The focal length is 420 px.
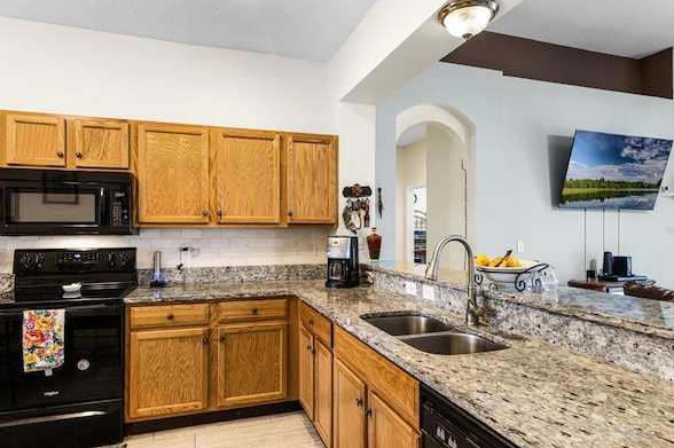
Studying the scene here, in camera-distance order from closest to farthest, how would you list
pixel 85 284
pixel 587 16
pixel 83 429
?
pixel 83 429, pixel 85 284, pixel 587 16

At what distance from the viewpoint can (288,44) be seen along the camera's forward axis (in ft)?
11.2

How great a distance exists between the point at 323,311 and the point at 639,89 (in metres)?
4.87

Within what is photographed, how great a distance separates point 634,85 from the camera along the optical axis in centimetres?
485

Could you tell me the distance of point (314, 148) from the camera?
3455mm

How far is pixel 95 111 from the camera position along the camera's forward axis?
321cm

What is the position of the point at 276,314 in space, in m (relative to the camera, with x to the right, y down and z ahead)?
(-0.44, 0.66, 3.03)

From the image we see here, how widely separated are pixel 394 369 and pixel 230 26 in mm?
2762

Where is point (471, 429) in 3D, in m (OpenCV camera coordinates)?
(0.36, 0.55, 1.12)

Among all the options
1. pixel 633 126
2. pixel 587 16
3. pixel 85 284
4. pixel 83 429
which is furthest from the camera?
pixel 633 126

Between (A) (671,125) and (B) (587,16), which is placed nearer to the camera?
(B) (587,16)

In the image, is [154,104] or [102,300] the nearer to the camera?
[102,300]

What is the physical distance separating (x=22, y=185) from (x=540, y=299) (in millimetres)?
3124

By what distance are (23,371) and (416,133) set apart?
617cm

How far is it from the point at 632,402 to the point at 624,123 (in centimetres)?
458

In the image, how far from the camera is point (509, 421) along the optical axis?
98cm

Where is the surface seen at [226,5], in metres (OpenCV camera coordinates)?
(-0.74, -1.47, 2.84)

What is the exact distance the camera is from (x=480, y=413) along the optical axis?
1.04 meters

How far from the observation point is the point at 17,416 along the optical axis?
8.13 ft

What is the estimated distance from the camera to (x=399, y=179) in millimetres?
8477

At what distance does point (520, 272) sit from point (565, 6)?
2.85 metres

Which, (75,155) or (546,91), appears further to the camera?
(546,91)

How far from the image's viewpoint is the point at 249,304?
9.74ft
